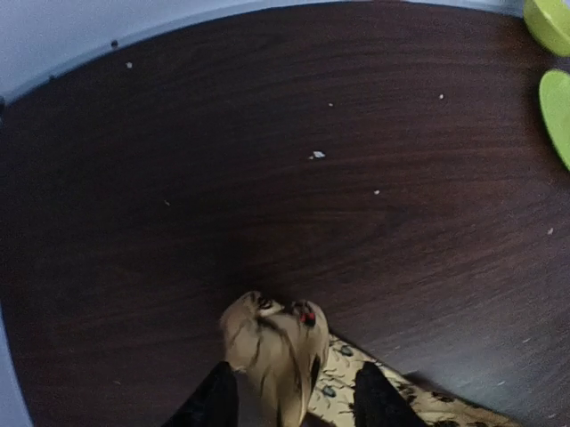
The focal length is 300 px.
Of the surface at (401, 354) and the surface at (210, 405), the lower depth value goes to the surface at (210, 405).
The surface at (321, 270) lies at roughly 222 mm from the camera.
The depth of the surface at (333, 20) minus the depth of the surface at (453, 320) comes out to 40 mm.
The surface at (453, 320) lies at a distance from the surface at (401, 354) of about 54 mm.
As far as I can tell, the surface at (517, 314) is 218 mm from the camera.
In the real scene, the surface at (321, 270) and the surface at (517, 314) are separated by 196 mm, point to point.
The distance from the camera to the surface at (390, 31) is 257 mm.
